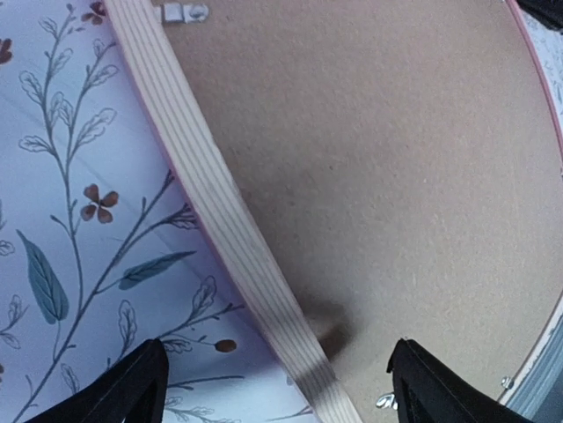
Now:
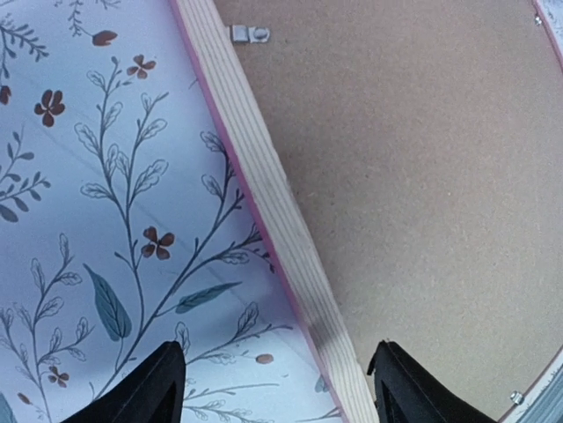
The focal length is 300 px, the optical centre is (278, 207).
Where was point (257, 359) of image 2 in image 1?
[217, 346]
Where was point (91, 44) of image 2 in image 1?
out of view
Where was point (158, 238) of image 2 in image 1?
[100, 197]
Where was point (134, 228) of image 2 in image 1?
[73, 186]
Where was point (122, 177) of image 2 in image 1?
[65, 128]
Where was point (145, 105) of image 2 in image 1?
[97, 51]
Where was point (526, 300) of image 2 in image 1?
[509, 280]
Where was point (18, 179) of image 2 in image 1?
out of view
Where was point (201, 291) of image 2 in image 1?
[148, 262]
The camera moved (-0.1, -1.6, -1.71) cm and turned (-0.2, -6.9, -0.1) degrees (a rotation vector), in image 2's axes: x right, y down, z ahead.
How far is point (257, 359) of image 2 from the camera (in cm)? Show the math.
In image 1: (217, 346)
Lens distortion: too large to triangulate
Depth by eye ≈ 12.2 cm
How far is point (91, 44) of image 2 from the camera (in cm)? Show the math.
In image 1: out of view, so can't triangulate
Depth by eye ≈ 10.4 cm
